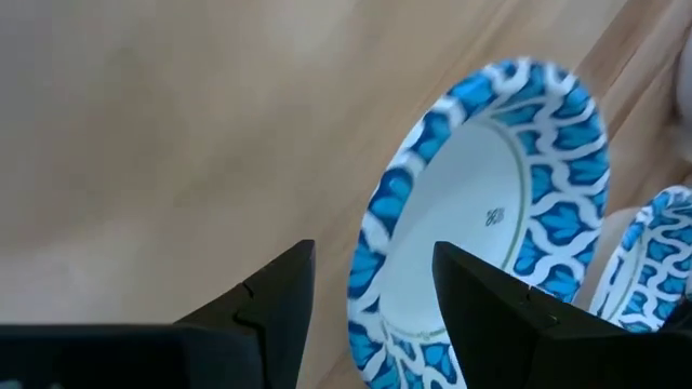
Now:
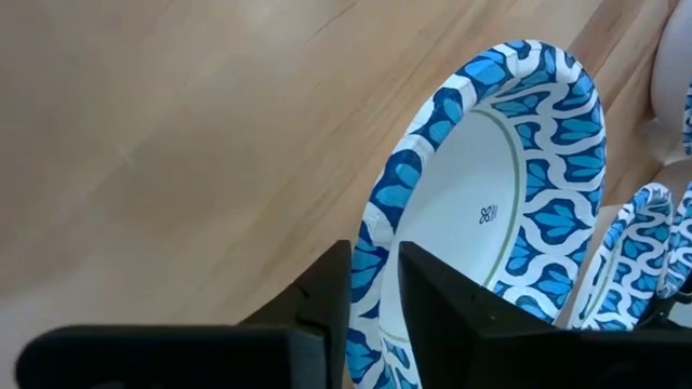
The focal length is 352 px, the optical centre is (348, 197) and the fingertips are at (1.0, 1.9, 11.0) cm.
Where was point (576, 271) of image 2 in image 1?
[583, 272]
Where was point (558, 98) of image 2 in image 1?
[554, 109]
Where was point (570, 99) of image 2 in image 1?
[566, 109]
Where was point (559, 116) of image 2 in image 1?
[557, 124]
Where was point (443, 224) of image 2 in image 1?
[447, 227]
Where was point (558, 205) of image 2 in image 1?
[563, 208]
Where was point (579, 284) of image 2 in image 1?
[592, 285]
